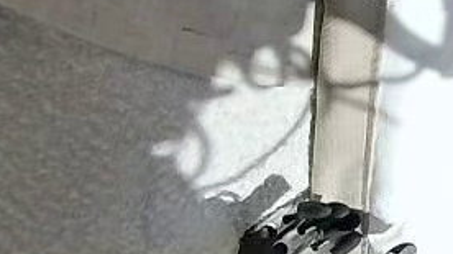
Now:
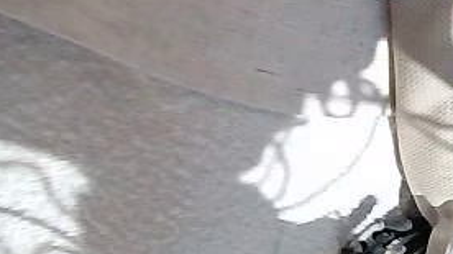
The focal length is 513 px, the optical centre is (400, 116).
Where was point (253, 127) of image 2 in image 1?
[180, 92]
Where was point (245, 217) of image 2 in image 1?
[172, 195]
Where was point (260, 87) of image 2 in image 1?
[187, 51]
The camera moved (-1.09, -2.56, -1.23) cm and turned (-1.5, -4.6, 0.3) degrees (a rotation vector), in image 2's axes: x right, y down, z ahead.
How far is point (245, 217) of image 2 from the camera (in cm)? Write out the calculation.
Match in image 1: (172, 195)
Lens distortion: small
With the camera's turn undone = (172, 195) rotated by (1.5, 4.6, -0.3) degrees = (221, 180)
Shift in y = 180 - 217 = -37 px
Pixels from centre = 180 - 116 = 64 px
Depth = (focal length * move down - pixels from centre * move ahead) / shift = (513 * (-2.56) - 64 * (-1.23)) / (-37) = (-1313.28 - (-78.72)) / (-37) = -1234.56 / (-37) = 33.4 cm
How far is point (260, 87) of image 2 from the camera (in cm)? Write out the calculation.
Match in image 1: (187, 51)
Lens distortion: small
With the camera's turn undone = (187, 51) rotated by (1.5, 4.6, -0.3) degrees = (233, 40)
Shift in y = 40 - 87 = -47 px
Pixels from centre = 40 - 116 = -76 px
Depth = (focal length * move down - pixels from centre * move ahead) / shift = (513 * (-2.56) - (-76) * (-1.23)) / (-47) = (-1313.28 - 93.48) / (-47) = -1406.76 / (-47) = 29.9 cm
